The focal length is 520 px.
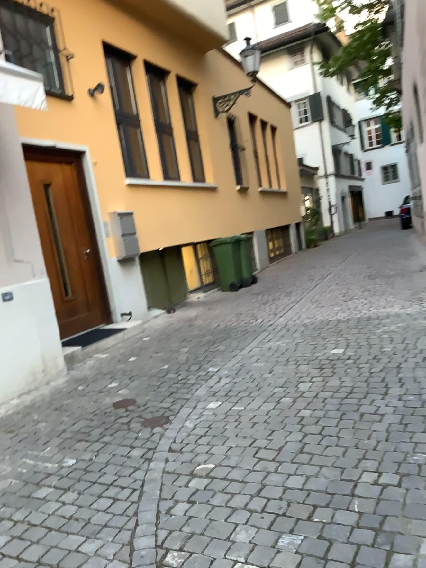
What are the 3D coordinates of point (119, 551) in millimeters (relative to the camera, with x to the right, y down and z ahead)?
(-409, 1168, 2249)

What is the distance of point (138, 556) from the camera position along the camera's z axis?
2.20m

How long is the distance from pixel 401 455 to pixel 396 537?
0.65 m

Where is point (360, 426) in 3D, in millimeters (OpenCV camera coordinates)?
(860, 831, 3028)

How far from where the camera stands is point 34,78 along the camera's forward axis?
13.5ft

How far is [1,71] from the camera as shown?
389cm

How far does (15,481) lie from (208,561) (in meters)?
1.45

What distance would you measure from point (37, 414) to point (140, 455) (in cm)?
131

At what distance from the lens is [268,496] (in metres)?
2.47

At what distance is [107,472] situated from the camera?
2.99m

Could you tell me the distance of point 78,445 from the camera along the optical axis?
3.39 metres

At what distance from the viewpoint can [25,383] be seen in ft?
15.4

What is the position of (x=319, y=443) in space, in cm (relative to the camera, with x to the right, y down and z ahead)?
(60, 89, 291)

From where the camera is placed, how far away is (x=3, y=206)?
467 cm

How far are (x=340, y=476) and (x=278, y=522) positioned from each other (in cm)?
45

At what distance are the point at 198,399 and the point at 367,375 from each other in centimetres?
128

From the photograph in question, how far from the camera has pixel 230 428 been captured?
3326 mm
